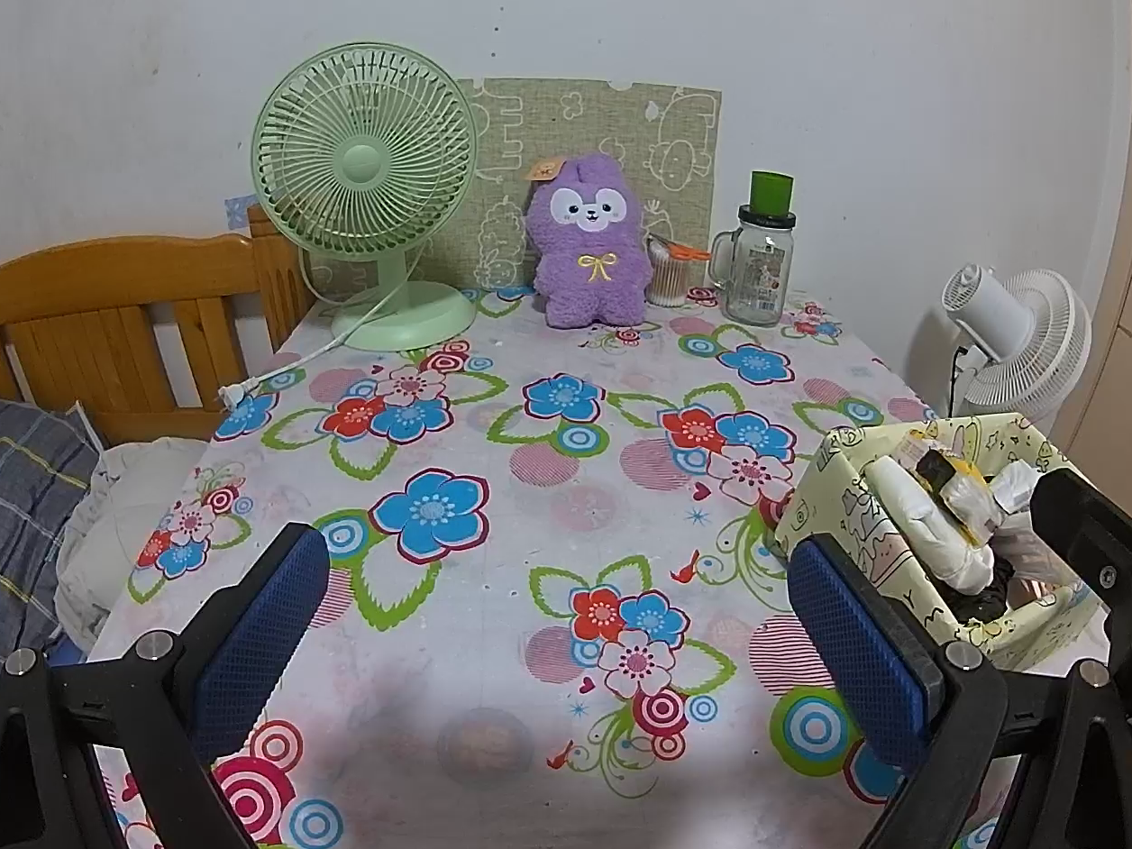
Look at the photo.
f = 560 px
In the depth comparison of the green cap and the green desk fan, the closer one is the green desk fan.
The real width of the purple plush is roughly 12.4 cm.
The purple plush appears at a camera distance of 63.1 cm.
